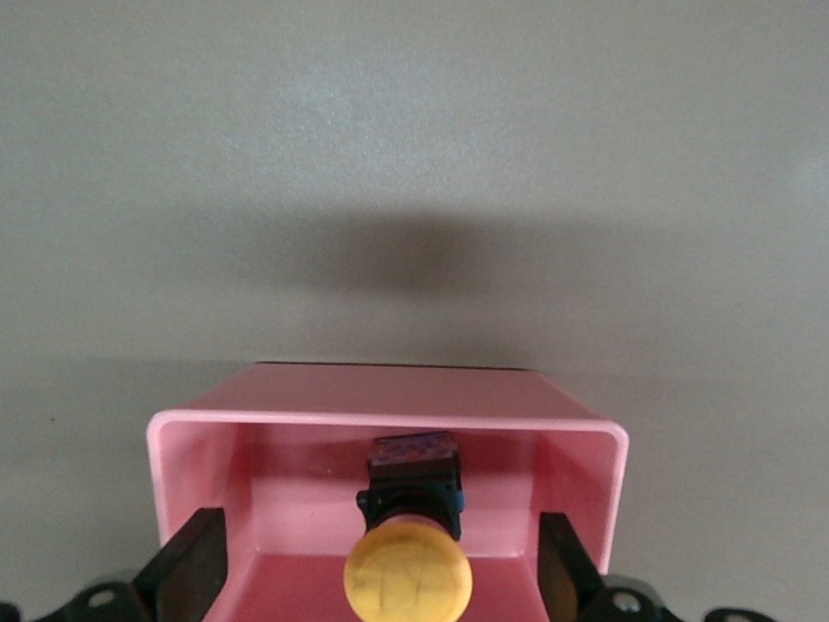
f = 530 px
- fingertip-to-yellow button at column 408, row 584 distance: 2 centimetres
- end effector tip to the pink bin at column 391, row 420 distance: 3 centimetres
